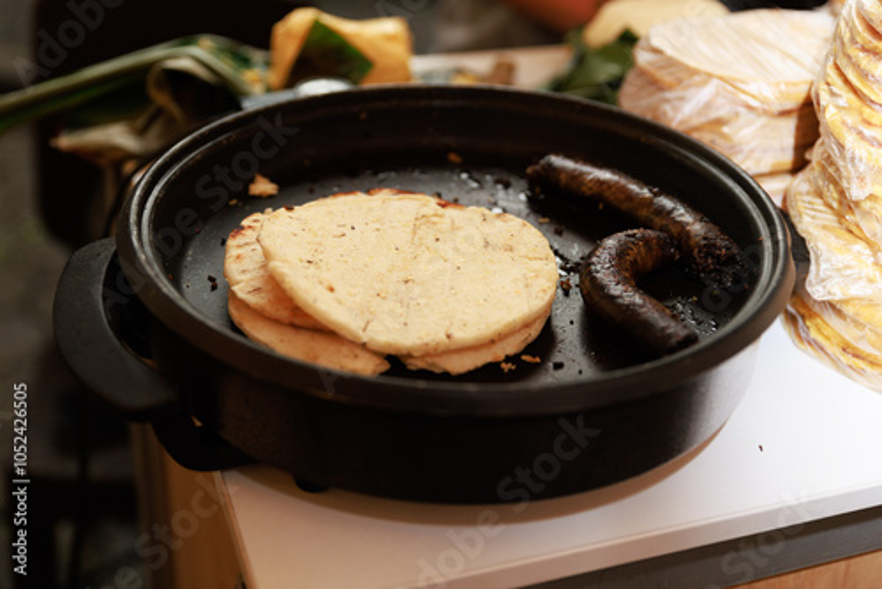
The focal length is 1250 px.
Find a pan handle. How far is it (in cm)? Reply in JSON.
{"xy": [119, 360], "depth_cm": 65.7}
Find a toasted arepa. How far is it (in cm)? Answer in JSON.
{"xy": [410, 268], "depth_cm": 74.8}
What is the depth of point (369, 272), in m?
0.74
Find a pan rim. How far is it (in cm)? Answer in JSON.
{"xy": [455, 392], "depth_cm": 61.0}
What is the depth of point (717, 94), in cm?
88.9
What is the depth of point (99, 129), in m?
1.11
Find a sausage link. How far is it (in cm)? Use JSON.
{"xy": [648, 214], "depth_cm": 81.8}
